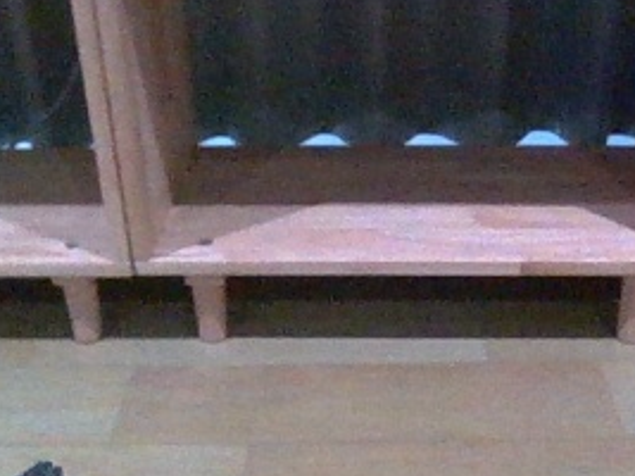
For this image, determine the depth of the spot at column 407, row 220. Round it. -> 43in
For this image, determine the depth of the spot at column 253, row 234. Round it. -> 42in
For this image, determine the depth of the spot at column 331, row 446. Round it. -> 35in
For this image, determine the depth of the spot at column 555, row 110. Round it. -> 46in
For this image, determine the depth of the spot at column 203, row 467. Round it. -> 35in
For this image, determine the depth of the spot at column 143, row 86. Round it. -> 38in
